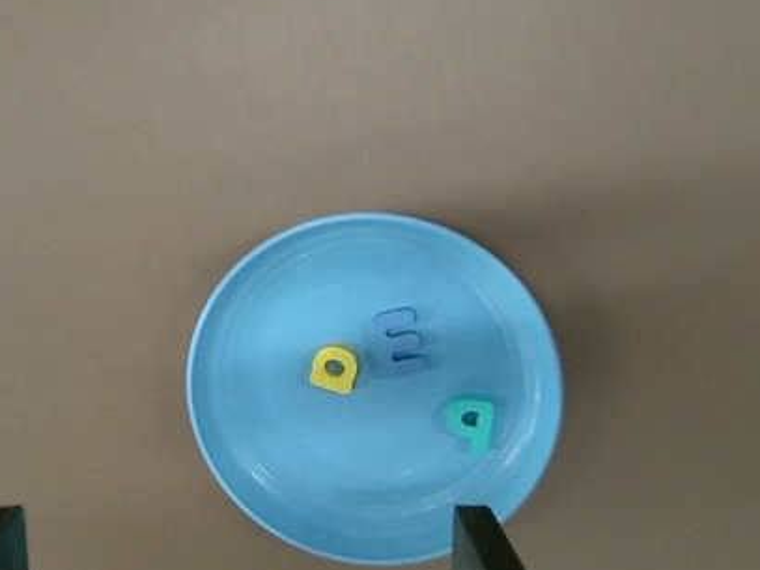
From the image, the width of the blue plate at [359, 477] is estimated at 0.195 m.
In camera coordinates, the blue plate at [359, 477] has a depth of 0.410 m.
